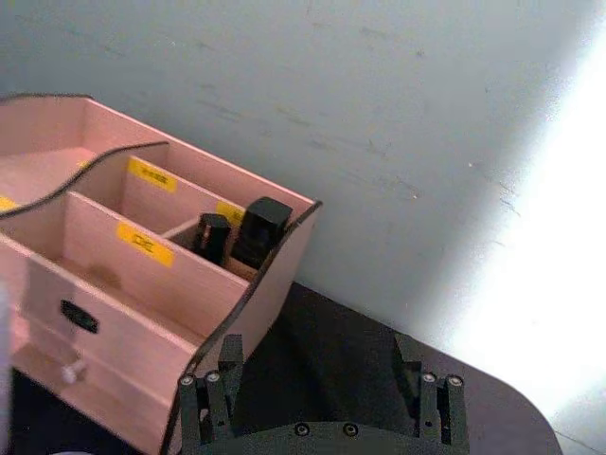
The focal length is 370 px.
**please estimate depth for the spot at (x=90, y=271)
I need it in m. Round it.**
0.29 meters

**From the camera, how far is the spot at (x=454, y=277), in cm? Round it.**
42 centimeters

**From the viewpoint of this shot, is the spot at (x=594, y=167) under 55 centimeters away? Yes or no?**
yes

